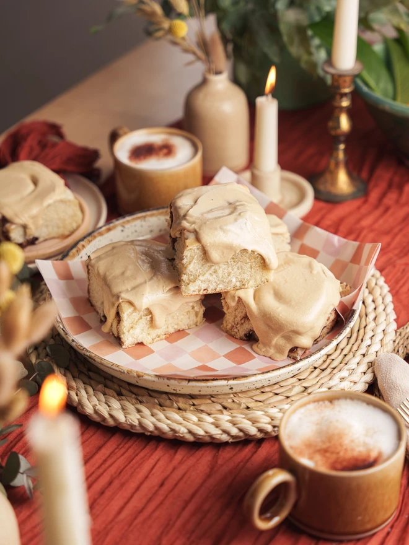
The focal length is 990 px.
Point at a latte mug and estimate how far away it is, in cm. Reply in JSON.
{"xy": [153, 165], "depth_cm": 95.3}
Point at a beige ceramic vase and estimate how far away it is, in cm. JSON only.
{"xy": [219, 122], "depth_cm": 101.6}
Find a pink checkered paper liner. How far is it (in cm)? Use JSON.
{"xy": [207, 337], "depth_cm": 80.6}
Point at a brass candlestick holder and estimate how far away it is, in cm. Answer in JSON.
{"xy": [339, 130], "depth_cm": 98.5}
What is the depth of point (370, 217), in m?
0.981
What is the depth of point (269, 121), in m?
0.935
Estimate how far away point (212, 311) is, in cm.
83.4
